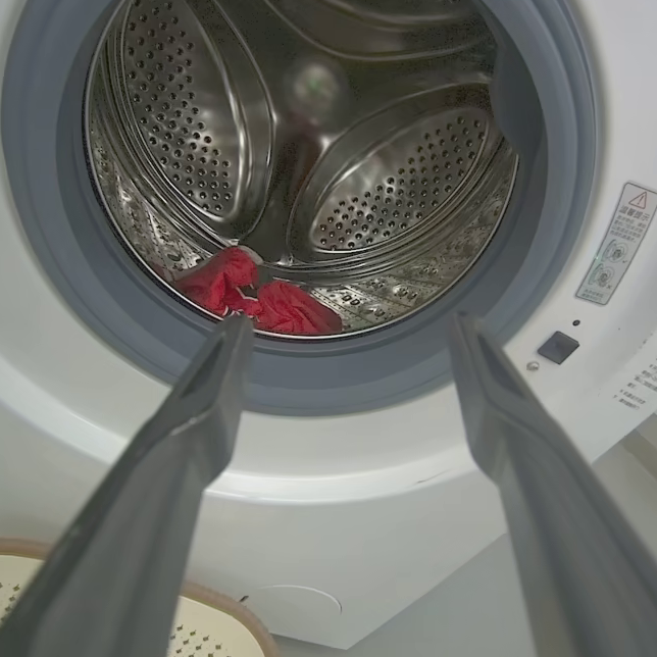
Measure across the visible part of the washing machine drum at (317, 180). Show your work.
True span ≈ 33.4 cm
Endpoints: (11, 180), (589, 180)
Span in the image = 589 − 11 = 578 px
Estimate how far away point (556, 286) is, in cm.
33.8
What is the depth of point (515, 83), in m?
0.296
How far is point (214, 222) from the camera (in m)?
0.721
